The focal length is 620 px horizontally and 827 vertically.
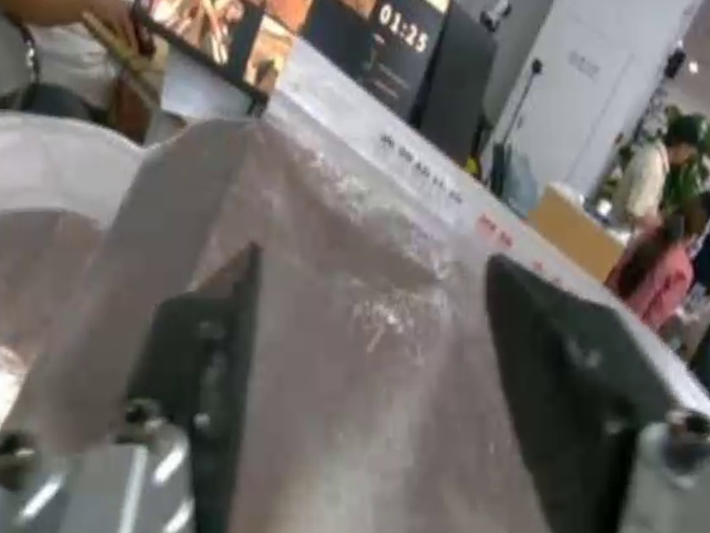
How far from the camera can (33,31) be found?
1.539 m

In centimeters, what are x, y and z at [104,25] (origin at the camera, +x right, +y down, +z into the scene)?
(-60.9, -43.7, 146.9)

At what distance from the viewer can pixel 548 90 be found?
17.922 ft

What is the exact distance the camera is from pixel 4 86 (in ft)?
5.286

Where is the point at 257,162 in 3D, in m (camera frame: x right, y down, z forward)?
(-0.050, -0.039, 0.309)

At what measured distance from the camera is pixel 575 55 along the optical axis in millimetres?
5402

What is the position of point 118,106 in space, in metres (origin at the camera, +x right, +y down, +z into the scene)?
(-0.640, -0.323, 1.631)

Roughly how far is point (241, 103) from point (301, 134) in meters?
1.125

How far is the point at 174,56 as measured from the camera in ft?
4.296

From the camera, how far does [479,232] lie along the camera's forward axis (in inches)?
12.05

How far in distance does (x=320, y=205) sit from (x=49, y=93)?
4.942ft

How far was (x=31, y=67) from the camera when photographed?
5.045ft

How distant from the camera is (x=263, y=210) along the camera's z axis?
0.310 metres

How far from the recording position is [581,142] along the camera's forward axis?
534.2 centimetres
